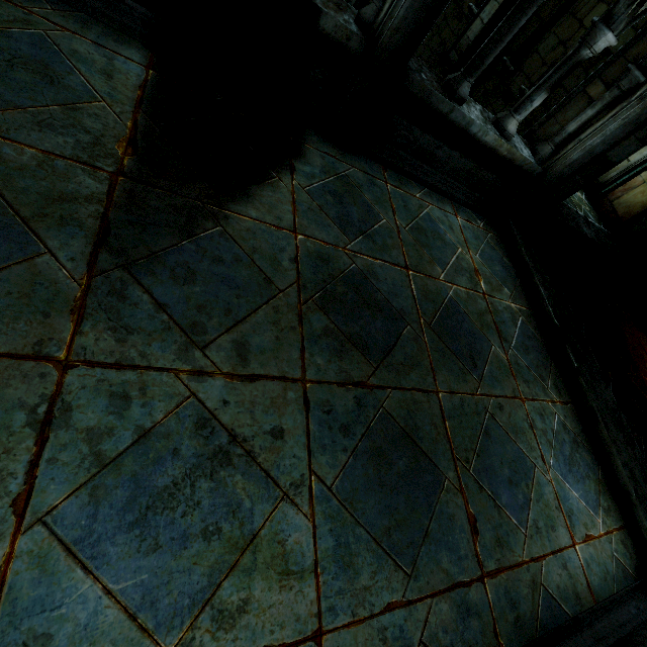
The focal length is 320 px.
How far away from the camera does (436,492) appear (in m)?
2.46

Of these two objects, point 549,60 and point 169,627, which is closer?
point 169,627

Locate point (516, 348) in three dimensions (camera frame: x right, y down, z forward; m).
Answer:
(2.40, 0.31, 4.04)

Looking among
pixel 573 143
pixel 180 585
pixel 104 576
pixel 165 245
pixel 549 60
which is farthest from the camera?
pixel 549 60

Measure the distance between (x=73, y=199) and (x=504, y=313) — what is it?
4608 mm

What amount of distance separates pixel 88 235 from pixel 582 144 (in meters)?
5.80

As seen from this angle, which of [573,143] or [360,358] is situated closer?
[360,358]

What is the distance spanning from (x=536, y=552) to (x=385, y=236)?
3237 millimetres

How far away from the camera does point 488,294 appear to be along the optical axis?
4281 millimetres

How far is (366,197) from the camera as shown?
3.77 m

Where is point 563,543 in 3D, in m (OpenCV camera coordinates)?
(2.19, 2.00, 2.95)

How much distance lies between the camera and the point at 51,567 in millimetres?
1321

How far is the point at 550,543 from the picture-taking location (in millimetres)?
2857

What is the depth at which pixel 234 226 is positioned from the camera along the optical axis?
8.45 ft

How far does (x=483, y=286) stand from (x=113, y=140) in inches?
167

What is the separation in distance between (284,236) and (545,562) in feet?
11.7

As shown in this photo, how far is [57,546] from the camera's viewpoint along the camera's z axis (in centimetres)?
135

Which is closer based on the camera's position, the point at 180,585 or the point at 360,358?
the point at 180,585

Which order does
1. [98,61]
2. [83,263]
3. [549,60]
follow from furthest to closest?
[549,60] → [98,61] → [83,263]

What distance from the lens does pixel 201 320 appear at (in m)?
2.10

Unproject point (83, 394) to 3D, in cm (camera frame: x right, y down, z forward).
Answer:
(-120, 36, 162)

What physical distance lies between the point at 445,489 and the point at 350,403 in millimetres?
1027

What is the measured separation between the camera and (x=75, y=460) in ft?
4.92
